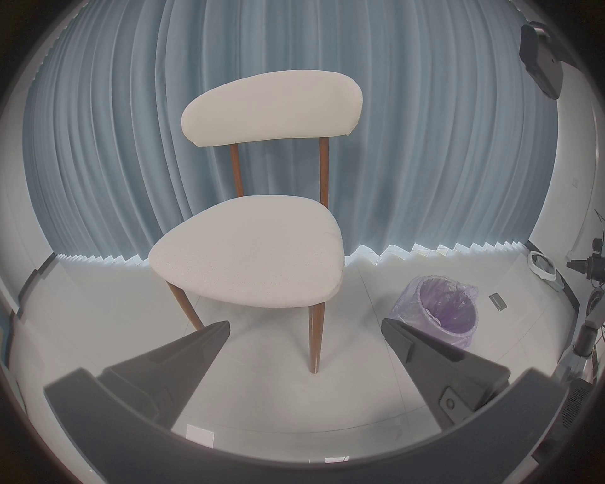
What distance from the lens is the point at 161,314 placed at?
0.579m

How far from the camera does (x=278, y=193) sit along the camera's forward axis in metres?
0.670

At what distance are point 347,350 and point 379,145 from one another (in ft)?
2.775

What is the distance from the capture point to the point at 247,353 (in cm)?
49.8

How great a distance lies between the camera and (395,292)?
0.705 m

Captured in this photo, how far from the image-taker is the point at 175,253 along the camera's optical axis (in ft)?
0.880

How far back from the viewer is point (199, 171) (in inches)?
23.37

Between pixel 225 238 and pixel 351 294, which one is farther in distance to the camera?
pixel 351 294

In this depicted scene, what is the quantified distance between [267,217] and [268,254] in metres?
0.135

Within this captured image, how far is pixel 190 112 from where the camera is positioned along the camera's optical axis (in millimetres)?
309

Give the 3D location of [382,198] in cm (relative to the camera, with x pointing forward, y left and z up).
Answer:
(74.3, -39.4, 21.7)

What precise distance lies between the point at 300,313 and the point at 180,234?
1.718 ft

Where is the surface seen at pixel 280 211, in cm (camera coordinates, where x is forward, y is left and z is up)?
(40.5, 5.5, 7.8)

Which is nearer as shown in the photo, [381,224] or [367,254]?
[381,224]

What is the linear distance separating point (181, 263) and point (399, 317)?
1.926 feet

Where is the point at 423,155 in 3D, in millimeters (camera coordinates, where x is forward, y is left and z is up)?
(627, -596, 428)

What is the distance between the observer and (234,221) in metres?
0.366

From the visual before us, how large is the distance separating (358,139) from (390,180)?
0.250 meters

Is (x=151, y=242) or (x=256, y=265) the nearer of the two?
(x=256, y=265)

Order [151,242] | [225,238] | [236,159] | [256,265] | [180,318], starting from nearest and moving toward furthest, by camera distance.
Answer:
1. [256,265]
2. [225,238]
3. [236,159]
4. [180,318]
5. [151,242]

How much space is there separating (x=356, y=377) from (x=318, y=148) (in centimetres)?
80.8

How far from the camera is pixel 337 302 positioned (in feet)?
2.237

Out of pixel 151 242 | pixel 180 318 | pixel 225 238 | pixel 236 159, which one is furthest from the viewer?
pixel 151 242
